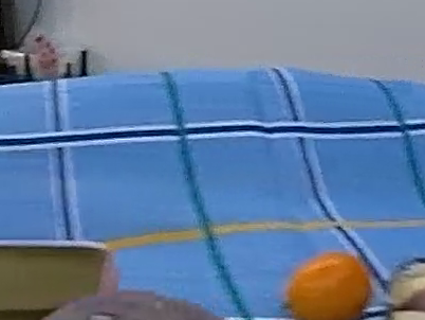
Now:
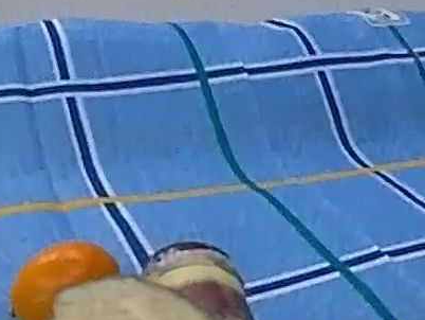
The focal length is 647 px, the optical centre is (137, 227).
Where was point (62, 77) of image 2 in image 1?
[293, 119]
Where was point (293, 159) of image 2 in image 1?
out of view
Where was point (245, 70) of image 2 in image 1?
out of view
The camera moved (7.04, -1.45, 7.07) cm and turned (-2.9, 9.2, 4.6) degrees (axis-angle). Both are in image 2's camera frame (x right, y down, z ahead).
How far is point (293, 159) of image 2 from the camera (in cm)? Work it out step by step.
Match in image 1: out of view, so can't triangulate
Estimated depth ~ 35.6 cm
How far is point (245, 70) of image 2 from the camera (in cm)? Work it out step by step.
Match in image 1: out of view, so can't triangulate
Estimated depth ~ 36.8 cm
